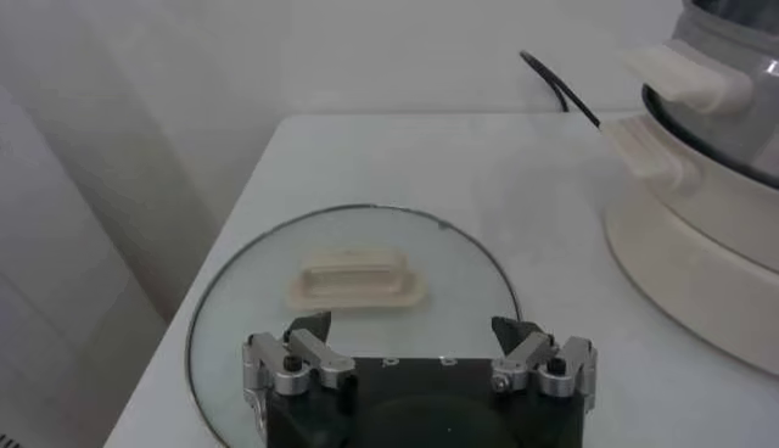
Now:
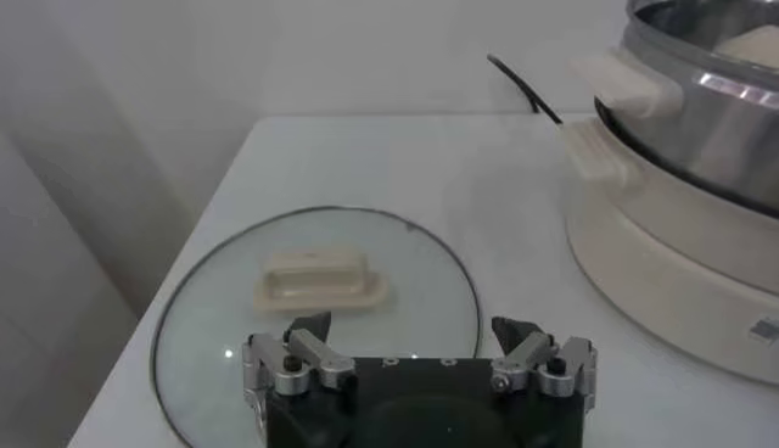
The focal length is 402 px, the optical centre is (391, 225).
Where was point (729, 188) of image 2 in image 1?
out of view
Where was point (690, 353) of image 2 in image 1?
[747, 362]
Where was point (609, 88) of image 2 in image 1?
[669, 81]
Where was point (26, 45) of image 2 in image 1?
[63, 45]
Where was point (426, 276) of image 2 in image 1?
[462, 277]
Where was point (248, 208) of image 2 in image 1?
[279, 206]
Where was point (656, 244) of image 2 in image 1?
[712, 245]
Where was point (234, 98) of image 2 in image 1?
[262, 96]
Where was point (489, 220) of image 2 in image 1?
[524, 221]
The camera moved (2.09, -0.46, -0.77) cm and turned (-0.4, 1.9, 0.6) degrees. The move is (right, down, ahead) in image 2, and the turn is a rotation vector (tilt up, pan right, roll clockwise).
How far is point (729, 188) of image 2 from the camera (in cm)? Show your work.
In image 1: out of view, so can't triangulate
Depth by eye ≈ 25.2 cm
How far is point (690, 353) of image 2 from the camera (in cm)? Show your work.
In image 1: (747, 362)
Lens distortion: small
With the camera's turn undone = (747, 362) rotated by (0.4, -1.9, -0.6) degrees = (724, 352)
Shift in x = 724 − 690 = 34 px
Pixels from centre = 724 − 391 = 333 px
Depth = (focal length × move right − pixels from centre × move ahead) / shift = (402 × 2.09 − 333 × (-0.77)) / 34 = (840.18 − (-256.41)) / 34 = 1096.59 / 34 = 32.3 cm
